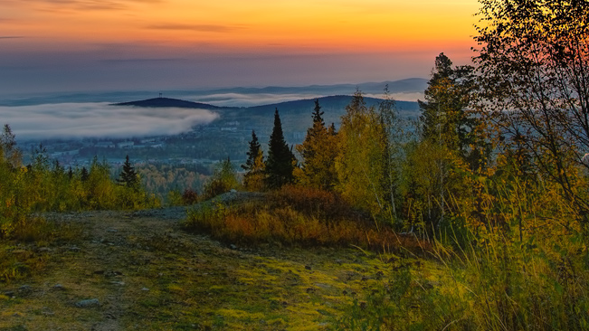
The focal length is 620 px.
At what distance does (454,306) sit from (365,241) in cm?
1021

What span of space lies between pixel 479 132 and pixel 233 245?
7046mm

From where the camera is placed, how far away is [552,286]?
16.9 ft

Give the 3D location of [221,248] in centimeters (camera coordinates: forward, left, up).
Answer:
(1397, 166, -184)

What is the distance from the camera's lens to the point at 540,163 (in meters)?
9.44

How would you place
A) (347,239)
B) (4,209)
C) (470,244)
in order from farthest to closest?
(347,239), (4,209), (470,244)

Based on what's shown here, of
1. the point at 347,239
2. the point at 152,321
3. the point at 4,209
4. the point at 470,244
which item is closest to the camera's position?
the point at 470,244

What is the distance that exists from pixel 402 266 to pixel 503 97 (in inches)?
207

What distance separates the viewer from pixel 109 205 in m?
31.9

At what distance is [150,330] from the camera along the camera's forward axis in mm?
7980

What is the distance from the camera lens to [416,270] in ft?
22.1

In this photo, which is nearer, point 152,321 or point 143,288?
point 152,321

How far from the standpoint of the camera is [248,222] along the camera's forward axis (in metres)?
15.7

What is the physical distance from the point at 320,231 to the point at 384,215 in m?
9.15

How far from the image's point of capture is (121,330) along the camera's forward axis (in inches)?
311

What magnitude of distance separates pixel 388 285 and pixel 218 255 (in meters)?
7.28

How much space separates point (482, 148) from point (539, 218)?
195 centimetres

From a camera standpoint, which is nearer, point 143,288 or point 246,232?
point 143,288

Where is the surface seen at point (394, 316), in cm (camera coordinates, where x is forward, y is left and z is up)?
(576, -91, -136)

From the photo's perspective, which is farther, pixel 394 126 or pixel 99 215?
pixel 394 126

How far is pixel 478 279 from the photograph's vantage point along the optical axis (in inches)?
219

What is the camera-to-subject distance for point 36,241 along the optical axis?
485 inches

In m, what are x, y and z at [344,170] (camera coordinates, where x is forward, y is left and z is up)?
(37.85, -2.99, -0.26)
